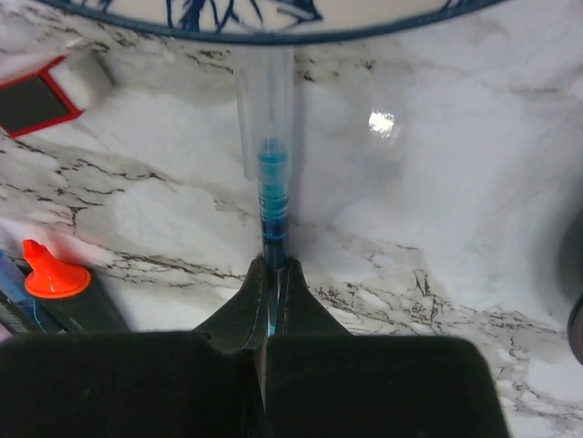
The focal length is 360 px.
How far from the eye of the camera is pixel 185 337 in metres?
0.038

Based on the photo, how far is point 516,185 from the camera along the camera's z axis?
0.113 m

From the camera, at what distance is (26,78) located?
0.085 meters

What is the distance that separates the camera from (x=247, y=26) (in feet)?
0.203

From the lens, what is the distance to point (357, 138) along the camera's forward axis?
10.5 cm

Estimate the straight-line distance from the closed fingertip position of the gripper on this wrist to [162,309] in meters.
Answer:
0.074

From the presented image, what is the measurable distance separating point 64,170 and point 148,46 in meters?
0.058

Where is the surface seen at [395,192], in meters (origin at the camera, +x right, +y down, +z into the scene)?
(0.034, -0.009, 0.119)

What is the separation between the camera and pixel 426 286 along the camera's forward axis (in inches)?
6.09

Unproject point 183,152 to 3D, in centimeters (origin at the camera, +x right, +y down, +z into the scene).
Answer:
(-3.5, -2.1, 11.2)

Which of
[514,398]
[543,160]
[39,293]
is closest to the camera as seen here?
[543,160]

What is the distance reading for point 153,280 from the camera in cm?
16.4

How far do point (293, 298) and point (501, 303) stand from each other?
113 millimetres

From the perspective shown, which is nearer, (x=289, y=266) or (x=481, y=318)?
(x=289, y=266)

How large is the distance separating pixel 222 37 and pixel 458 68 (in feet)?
0.197

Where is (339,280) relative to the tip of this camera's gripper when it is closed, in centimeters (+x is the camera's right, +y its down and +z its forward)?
(2.6, 0.6, 0.7)

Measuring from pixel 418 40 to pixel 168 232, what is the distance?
0.351 feet

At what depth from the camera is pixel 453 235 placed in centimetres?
13.2

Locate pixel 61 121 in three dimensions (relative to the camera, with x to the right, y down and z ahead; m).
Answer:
(-0.061, -0.026, 0.093)

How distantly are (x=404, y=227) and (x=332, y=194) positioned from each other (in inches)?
1.21

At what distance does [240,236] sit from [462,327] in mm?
121

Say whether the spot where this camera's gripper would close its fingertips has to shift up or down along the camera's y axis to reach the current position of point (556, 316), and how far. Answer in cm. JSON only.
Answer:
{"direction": "down", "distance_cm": 2.5}

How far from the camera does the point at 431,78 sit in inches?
3.57

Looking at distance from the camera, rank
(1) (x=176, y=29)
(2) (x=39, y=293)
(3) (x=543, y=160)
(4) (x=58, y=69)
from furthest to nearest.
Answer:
(2) (x=39, y=293)
(3) (x=543, y=160)
(4) (x=58, y=69)
(1) (x=176, y=29)

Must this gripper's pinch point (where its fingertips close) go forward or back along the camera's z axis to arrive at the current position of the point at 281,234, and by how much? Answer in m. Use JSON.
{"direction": "back", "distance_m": 0.022}

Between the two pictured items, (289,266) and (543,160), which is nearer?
(543,160)

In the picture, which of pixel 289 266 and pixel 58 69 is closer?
pixel 58 69
